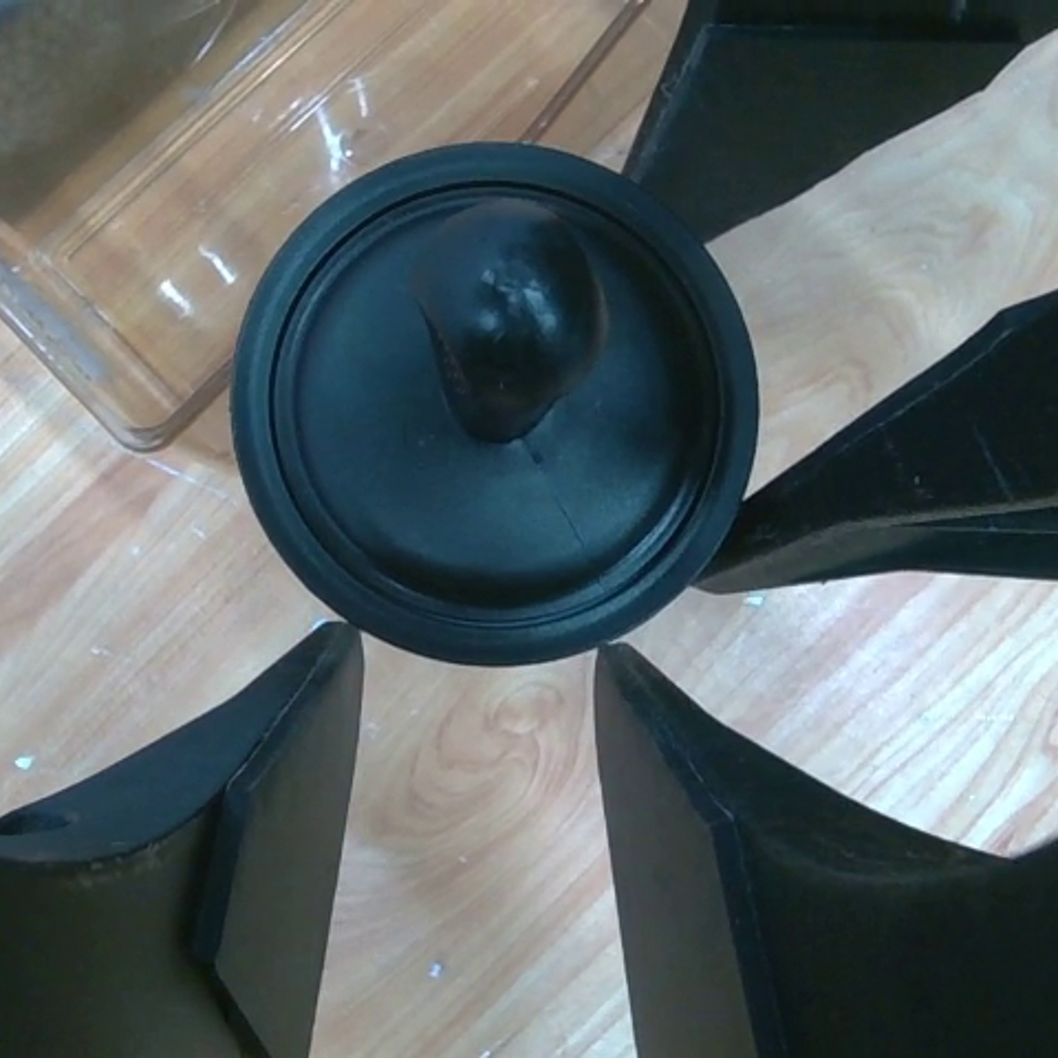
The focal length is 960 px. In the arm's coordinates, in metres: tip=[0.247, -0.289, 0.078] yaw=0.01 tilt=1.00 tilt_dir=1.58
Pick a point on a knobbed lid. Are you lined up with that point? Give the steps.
Knobbed lid: at (492, 397)
Where the gripper would land if lowered vertically: (475, 657)
Offset right in the image ≈ 0.001 m
Offset up in the image ≈ 0.020 m
Image right, in the arm's axes = (cos(yaw), sin(yaw)) = (cos(0.01), sin(0.01)) = (1.000, 0.010)
Image up, in the arm's axes = (-sin(yaw), cos(yaw)) = (-0.010, 1.000)
Move = offset right * image right + offset up * image up = 0.001 * (1.000, 0.010) + 0.020 * (-0.010, 1.000) = (0.001, 0.020) m
Target = tip + move = (0.247, -0.289) + (0.001, 0.020) = (0.248, -0.269) m
Length of the move = sqrt(0.001^2 + 0.020^2) = 0.02002 m
Lined up (within 0.02 m)? 0.02002 >= 0.02, so no
